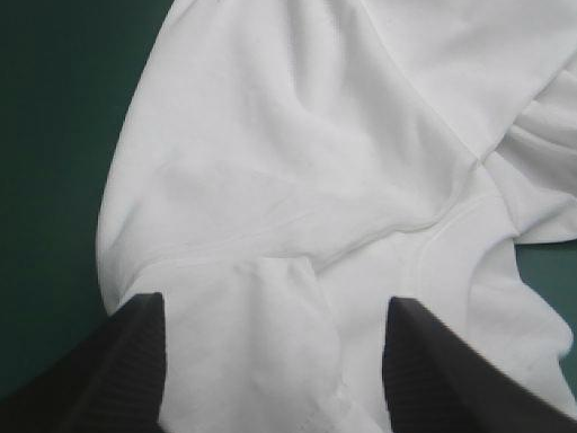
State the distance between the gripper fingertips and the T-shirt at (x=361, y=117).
8 in
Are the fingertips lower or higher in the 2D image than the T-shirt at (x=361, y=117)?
lower
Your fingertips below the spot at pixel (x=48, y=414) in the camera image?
no
